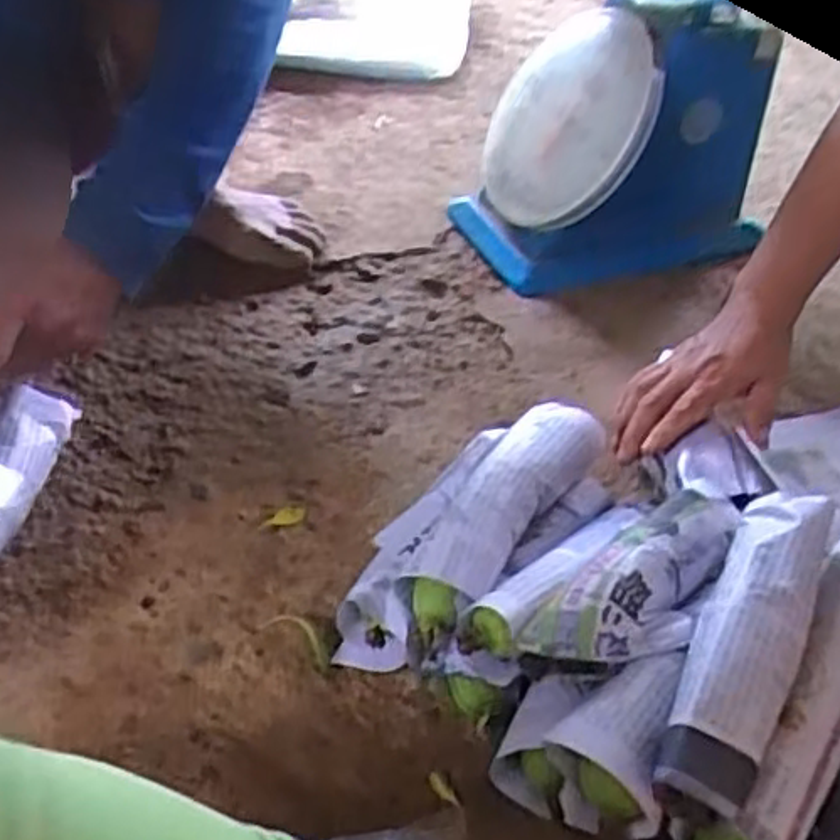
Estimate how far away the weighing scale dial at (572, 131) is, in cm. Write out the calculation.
Endpoints: (632, 12), (515, 226)
True span ≈ 23.8 cm
Span in the image = √((632 - 515)² + (226 - 12)²) = 244 px
Focal length ≈ 1030 px
Distance from the camera = focal length × true span / span in the image = 1030 × 23.8 / 244 = 100.5 cm
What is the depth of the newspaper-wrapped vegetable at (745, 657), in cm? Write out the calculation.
Endpoints: (798, 496), (698, 802)
True span ≈ 17.5 cm
Span in the image = √((798 - 698)² + (802 - 496)²) = 322 px
Distance from the camera = focal length × true span / span in the image = 1030 × 17.5 / 322 = 56.0 cm
